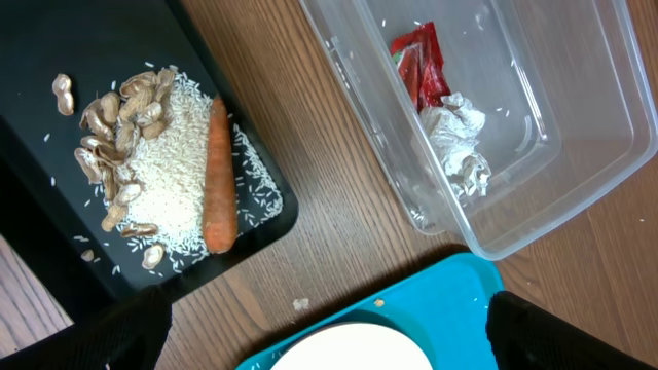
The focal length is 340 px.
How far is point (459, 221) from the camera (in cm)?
23.4
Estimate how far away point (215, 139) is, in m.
0.27
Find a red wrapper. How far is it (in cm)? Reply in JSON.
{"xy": [422, 67], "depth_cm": 28.7}
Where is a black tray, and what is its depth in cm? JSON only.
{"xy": [41, 51], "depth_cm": 25.2}
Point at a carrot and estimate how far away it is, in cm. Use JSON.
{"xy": [215, 176], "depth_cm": 27.1}
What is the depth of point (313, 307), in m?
0.33
